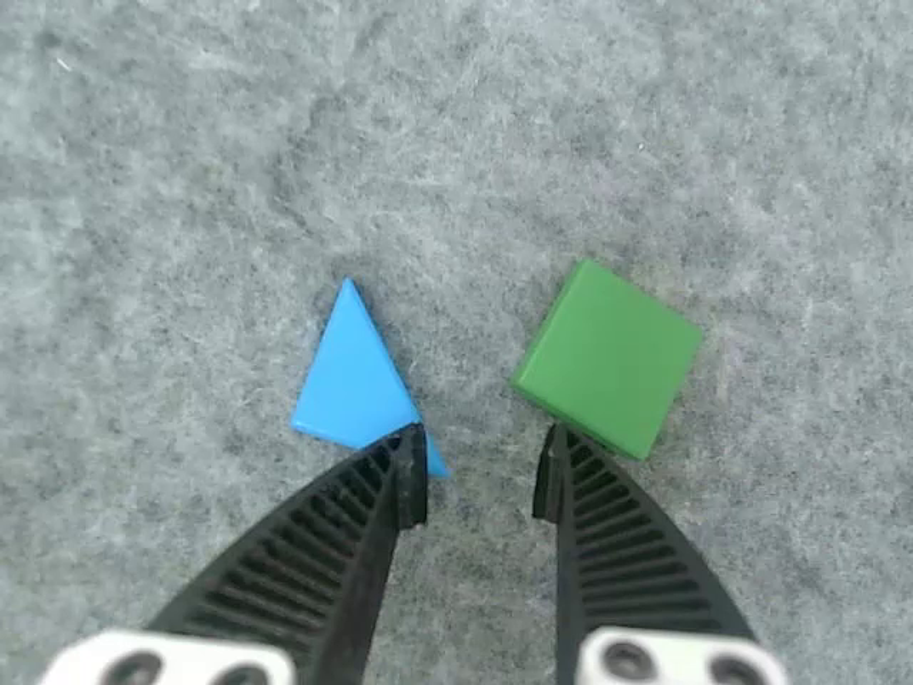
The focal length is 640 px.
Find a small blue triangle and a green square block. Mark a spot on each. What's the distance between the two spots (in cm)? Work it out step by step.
Small blue triangle: pixel (353, 400), depth: about 13.7 cm
Green square block: pixel (609, 357), depth: about 15.0 cm
Gap in the image plane: about 5.8 cm
Depth gap = 15.0 - 13.7 = 1.3 cm
Total distance = sqrt(gap in the image plane^2 + depth gap^2) = sqrt(5.8^2 + 1.3^2) = 5.9 cm
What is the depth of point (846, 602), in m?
0.168
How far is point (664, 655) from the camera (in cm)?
7.3
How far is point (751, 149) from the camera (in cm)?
18.0
